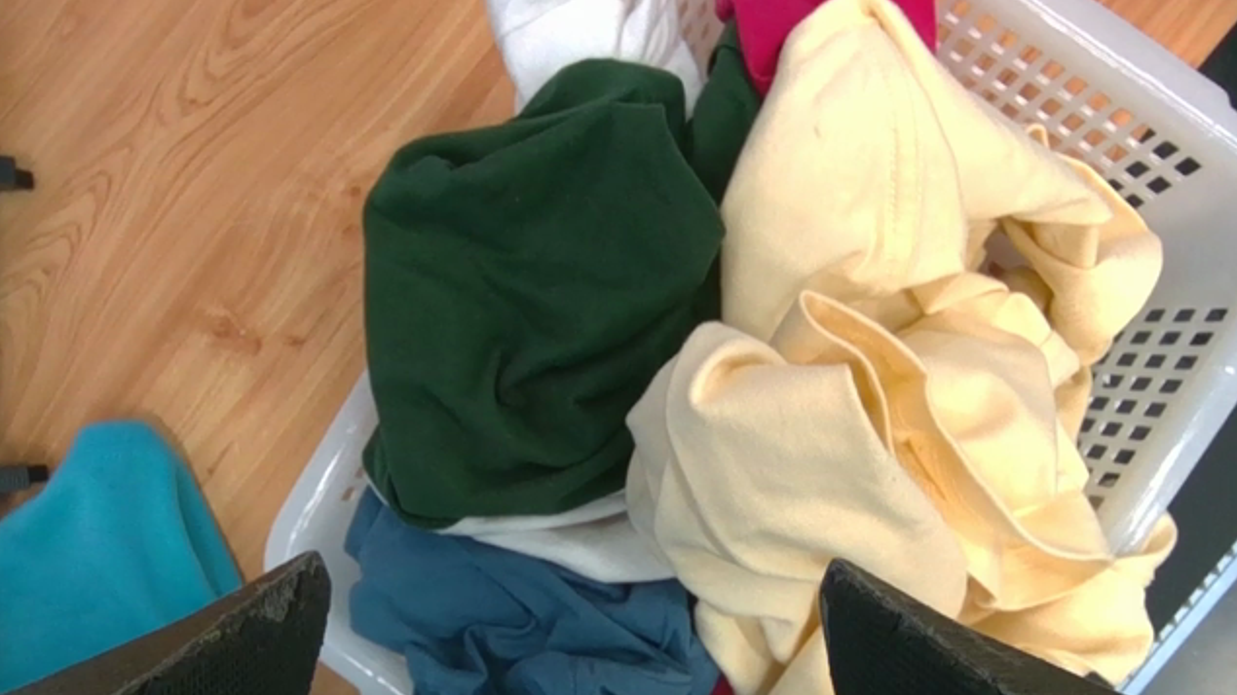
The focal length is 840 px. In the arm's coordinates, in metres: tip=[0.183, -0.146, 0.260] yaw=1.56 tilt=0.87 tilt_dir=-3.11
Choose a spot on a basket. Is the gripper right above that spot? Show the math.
Basket: pixel (1050, 59)
Spot straight below the gripper: (592, 522)
Gap right in the image ≈ 0.166 m
Gap up in the image ≈ 0.171 m
Image right, in the arm's axes = (cos(yaw), sin(yaw)) = (cos(1.56), sin(1.56)) = (0.011, 1.000)
Image up, in the arm's axes = (-sin(yaw), cos(yaw)) = (-1.000, 0.011)
Move = gap right * image right + gap up * image up = 0.166 * (0.011, 1.000) + 0.171 * (-1.000, 0.011) = (-0.169, 0.168) m
Goal = tip + move = (0.183, -0.146) + (-0.169, 0.168) = (0.014, 0.022) m
Length of the move = sqrt((-0.169)^2 + 0.168^2) = 0.238 m
Lined up (within 0.02 m)? 0.238 >= 0.02, so no
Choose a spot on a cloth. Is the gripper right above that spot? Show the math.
Cloth: pixel (538, 219)
Spot straight below the gripper: (592, 522)
Gap right in the image ≈ -0.016 m
Gap up in the image ≈ 0.090 m
Image right, in the arm's axes = (cos(yaw), sin(yaw)) = (cos(1.56), sin(1.56)) = (0.011, 1.000)
Image up, in the arm's axes = (-sin(yaw), cos(yaw)) = (-1.000, 0.011)
Move = gap right * image right + gap up * image up = -0.016 * (0.011, 1.000) + 0.090 * (-1.000, 0.011) = (-0.090, -0.015) m
Goal = tip + move = (0.183, -0.146) + (-0.090, -0.015) = (0.093, -0.161) m
Length of the move = sqrt((-0.090)^2 + (-0.015)^2) = 0.091 m
Lined up (within 0.02 m)? 0.091 >= 0.02, so no
